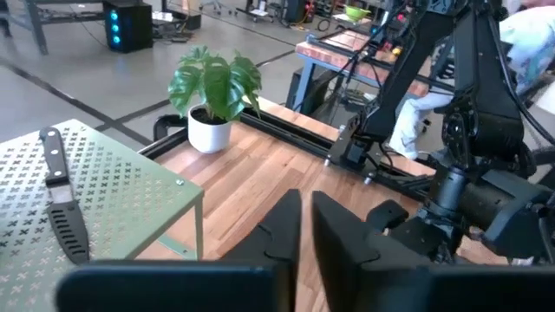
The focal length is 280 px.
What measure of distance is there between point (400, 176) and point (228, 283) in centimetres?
72.9

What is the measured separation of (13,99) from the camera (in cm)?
214.2

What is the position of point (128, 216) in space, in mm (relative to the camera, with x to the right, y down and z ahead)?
(-154, 59, 286)

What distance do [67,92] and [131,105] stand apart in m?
0.544

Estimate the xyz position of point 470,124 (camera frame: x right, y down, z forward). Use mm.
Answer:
(222, -39, 323)

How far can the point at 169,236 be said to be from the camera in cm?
44.8

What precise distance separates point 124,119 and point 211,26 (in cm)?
314.0

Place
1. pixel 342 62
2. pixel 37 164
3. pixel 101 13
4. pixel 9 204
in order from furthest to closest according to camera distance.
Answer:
pixel 101 13
pixel 342 62
pixel 37 164
pixel 9 204

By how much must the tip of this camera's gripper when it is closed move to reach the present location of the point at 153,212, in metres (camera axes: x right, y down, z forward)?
(-0.143, 0.039, 0.186)

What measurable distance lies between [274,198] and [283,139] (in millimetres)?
224

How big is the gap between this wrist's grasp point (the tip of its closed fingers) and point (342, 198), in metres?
0.520

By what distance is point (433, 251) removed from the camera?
0.324 m

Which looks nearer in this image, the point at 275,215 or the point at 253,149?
the point at 275,215

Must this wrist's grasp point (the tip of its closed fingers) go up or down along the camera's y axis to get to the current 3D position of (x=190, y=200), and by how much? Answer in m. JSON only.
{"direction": "down", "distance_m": 0.029}

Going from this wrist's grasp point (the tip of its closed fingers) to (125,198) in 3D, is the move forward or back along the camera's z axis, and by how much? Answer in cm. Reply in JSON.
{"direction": "forward", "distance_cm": 19.4}

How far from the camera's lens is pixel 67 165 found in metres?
0.321

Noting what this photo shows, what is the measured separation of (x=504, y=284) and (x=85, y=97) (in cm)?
290.1

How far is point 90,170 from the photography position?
0.323m

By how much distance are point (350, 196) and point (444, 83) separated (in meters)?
1.260

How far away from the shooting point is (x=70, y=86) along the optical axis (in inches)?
96.22

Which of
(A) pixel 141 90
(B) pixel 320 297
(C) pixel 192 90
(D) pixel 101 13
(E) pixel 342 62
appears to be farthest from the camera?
(D) pixel 101 13

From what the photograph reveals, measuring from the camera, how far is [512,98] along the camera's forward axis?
1.109 feet

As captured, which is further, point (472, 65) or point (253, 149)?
point (253, 149)

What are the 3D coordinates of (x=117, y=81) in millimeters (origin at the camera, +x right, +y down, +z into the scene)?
(-1562, -747, 2689)

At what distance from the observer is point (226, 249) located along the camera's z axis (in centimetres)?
45.1

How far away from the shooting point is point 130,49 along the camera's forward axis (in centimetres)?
330.2

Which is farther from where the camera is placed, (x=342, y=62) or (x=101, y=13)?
(x=101, y=13)
